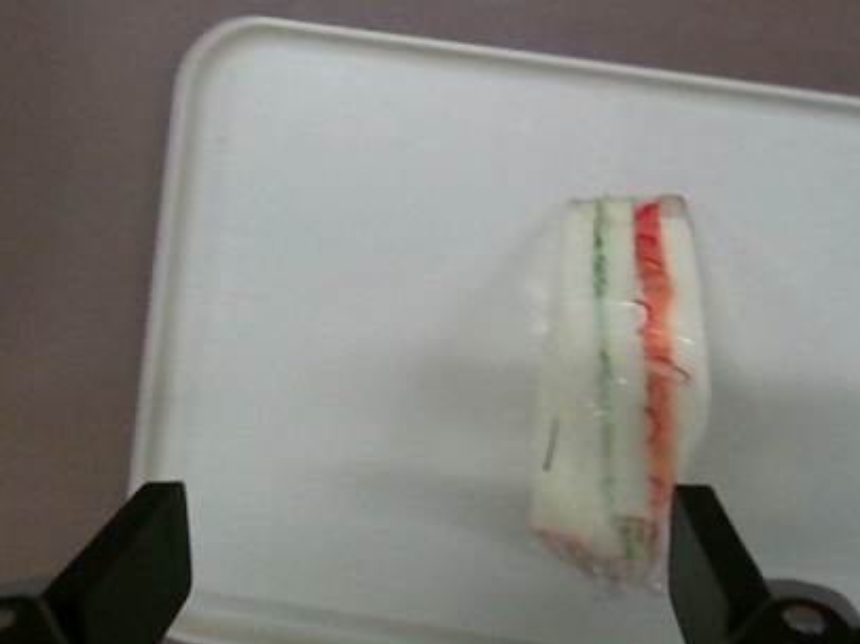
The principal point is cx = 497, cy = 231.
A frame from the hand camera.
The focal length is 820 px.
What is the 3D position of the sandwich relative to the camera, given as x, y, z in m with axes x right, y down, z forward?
0.044, 0.055, 0.298

